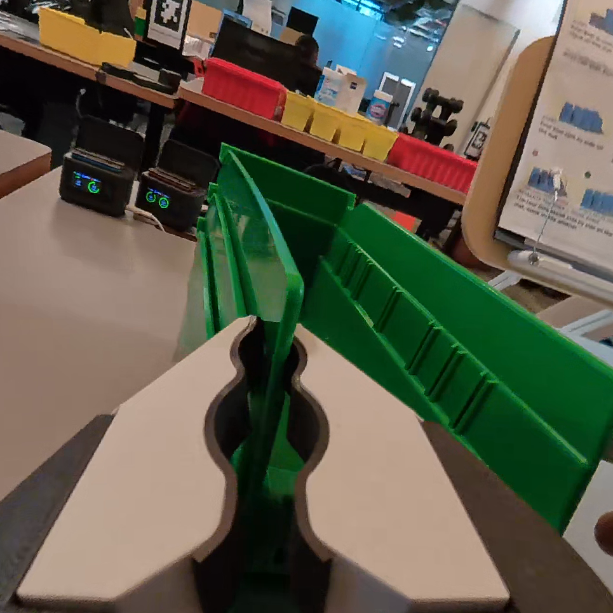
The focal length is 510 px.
Depth to the surface at (109, 161), please. (Unit: metres)
0.610
Give me the range from the camera to the surface at (53, 353). (Unit: metres)
0.340
Please report the distance between the lens and the surface at (161, 65). (Unit: metres)
2.670
How far back from the lens is the surface at (576, 544) in metres?
0.378
Any idea how far the surface at (250, 540) is from the surface at (53, 353) in metres?
0.269
